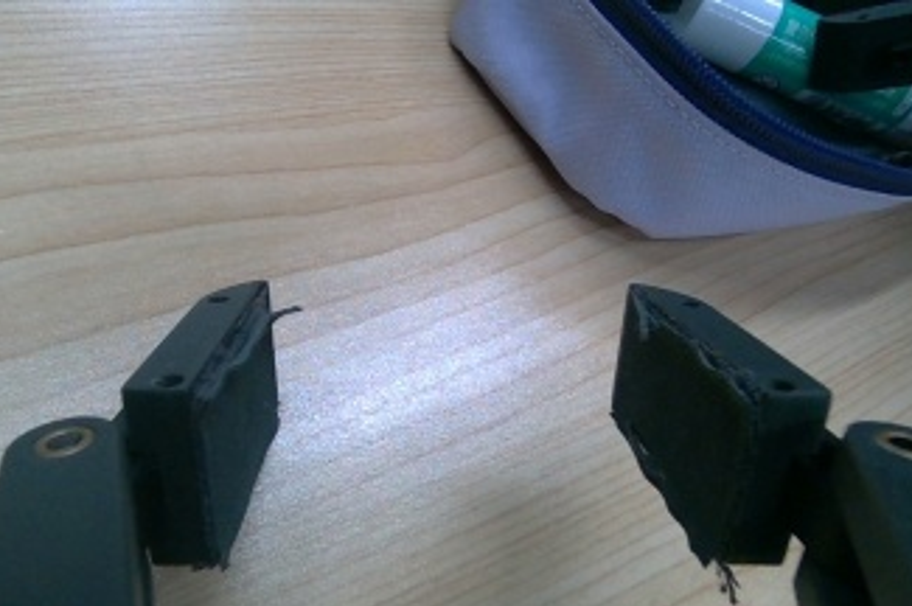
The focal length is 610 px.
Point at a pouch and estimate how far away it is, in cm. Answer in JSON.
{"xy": [700, 158], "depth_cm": 13.5}
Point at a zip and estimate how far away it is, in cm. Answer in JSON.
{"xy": [832, 161], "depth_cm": 13.5}
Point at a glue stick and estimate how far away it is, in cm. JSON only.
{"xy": [750, 35], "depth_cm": 20.5}
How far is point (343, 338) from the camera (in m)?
0.121
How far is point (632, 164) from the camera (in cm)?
14.2
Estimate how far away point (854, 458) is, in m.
0.064
